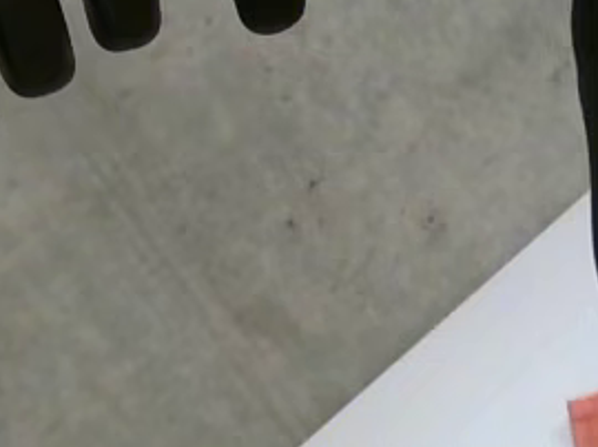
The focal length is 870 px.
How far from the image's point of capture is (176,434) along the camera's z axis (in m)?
0.686

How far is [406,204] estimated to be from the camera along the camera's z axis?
2.573 feet

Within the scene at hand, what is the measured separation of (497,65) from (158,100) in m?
0.330

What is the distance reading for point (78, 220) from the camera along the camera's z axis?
0.674 metres

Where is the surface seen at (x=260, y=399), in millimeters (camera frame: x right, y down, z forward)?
(-33, 147, 715)

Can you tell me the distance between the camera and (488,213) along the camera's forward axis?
815mm

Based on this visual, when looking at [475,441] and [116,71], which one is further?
[116,71]

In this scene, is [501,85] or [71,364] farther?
[501,85]

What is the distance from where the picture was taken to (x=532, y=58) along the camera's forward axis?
2.793 ft

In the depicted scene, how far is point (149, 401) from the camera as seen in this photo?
681 millimetres

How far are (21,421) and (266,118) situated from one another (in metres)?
0.316

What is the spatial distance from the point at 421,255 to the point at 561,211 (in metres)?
0.159

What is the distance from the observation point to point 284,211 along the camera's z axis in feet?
2.426

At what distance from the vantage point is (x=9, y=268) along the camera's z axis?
2.135 feet

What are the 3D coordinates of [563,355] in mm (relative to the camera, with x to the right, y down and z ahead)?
(172, 86, 571)

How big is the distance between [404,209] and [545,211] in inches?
5.99

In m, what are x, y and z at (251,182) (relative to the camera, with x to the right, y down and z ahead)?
(-0.040, -0.034, 0.731)

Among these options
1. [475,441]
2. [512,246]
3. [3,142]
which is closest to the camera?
[475,441]

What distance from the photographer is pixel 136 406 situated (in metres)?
0.676

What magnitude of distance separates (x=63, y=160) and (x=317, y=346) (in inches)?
10.26

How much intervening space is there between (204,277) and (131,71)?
17.6cm

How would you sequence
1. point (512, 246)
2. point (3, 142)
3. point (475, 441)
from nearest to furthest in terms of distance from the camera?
point (475, 441), point (3, 142), point (512, 246)

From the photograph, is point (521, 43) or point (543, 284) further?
point (521, 43)
